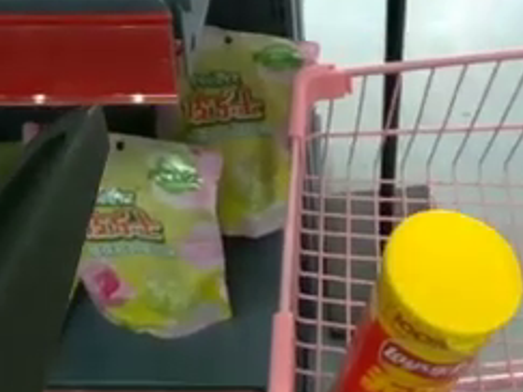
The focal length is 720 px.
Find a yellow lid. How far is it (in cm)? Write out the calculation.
Position in the image: (455, 274)
Edges: (388, 241), (517, 305)
Apparent span = sqrt((517 - 388)^2 + (305 - 241)^2) = 144 px
Actual span ≈ 6.7 cm
Depth = focal length * actual span / apparent span = 720 * 6.7 / 144 = 33.5 cm
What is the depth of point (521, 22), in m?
1.763
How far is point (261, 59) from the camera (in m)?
0.652
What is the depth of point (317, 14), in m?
1.790
